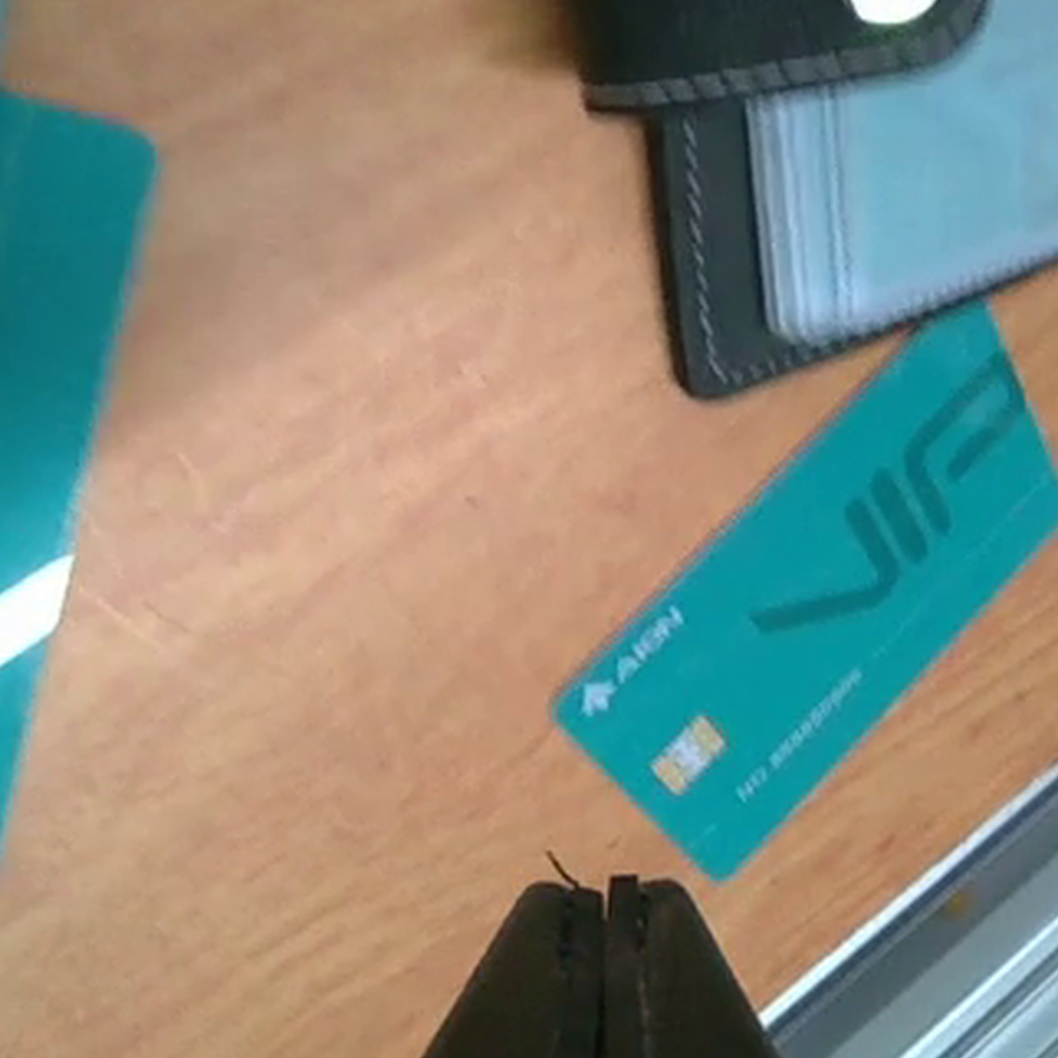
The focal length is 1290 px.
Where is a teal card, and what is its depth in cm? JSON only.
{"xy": [754, 671], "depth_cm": 18.7}
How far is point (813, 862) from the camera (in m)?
0.213
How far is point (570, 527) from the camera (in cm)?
16.0
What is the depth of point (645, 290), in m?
0.153
